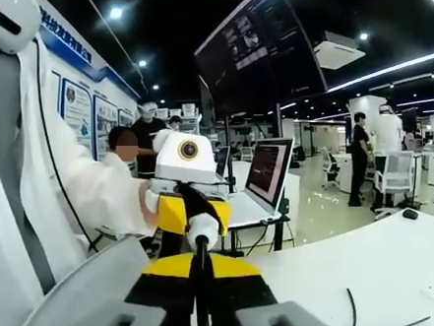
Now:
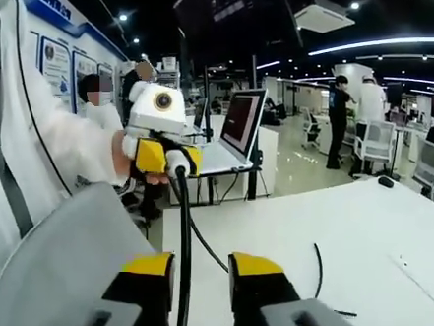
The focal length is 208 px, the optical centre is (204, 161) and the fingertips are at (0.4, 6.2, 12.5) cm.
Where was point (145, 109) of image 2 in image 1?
[170, 159]
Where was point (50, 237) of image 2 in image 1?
[75, 295]
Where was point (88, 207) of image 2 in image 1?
[115, 264]
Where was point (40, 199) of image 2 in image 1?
[63, 254]
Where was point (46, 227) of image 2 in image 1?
[71, 283]
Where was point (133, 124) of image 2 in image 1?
[158, 176]
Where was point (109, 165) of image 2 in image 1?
[137, 216]
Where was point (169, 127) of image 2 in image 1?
[196, 177]
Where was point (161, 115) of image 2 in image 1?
[187, 165]
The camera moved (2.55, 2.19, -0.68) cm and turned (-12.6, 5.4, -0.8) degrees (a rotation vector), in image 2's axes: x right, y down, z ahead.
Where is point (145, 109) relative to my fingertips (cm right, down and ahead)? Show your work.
Same point in image 1: (170, 159)
Lens distortion: too large to triangulate
Estimated depth ≈ 26.8 cm
Right of the camera ≈ -8.1 cm
Down from the camera ≈ -7.1 cm
Offset = (right, down, depth) − fingertips = (-8.1, -7.1, 26.8) − (0.4, 6.2, 12.5) = (-8.5, -13.3, 14.3) cm
Would closing now pinch that exact spot? no
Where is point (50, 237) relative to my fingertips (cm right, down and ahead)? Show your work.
Same point in image 1: (75, 295)
Lens distortion: too large to triangulate
Estimated depth ≈ 20.6 cm
Right of the camera ≈ -20.5 cm
Down from the camera ≈ 10.1 cm
Offset = (right, down, depth) − fingertips = (-20.5, 10.1, 20.6) − (0.4, 6.2, 12.5) = (-20.9, 3.9, 8.1) cm
Would closing now pinch that exact spot? no
